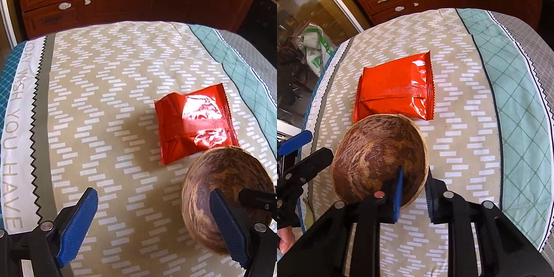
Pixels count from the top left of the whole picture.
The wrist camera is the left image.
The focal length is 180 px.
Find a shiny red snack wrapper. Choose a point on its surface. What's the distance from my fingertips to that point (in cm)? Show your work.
Where the fingertips would meet: pixel (151, 192), depth ≈ 13.1 cm
Shiny red snack wrapper: pixel (195, 123), depth ≈ 16.9 cm
Ahead = object depth - fingertip depth = 16.9 - 13.1 = 3.8 cm
Right of the fingertips ≈ 4.2 cm
Down from the fingertips ≈ -5.6 cm
Straight-line distance = √(ahead² + right² + down²) = √(3.8² + 4.2² + (-5.6)²) = 8.0 cm
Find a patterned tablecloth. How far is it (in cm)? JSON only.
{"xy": [105, 107], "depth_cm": 19.9}
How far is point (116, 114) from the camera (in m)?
0.198
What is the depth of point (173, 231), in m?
0.152
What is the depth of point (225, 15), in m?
0.863
